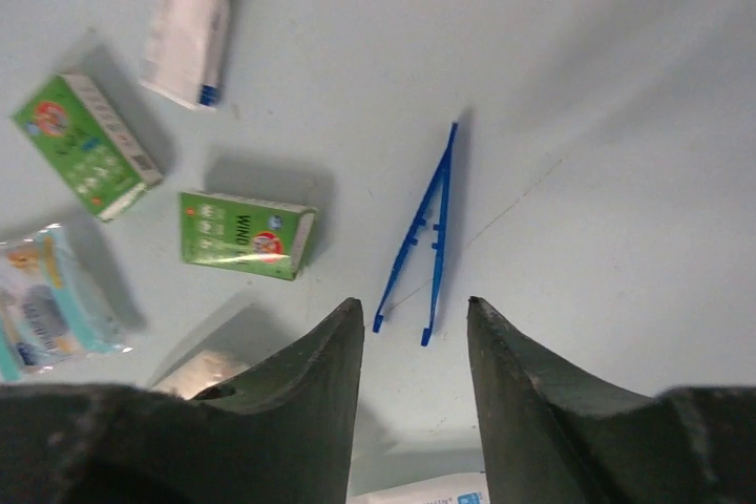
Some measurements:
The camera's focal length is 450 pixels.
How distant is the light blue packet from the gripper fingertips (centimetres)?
22.4 cm

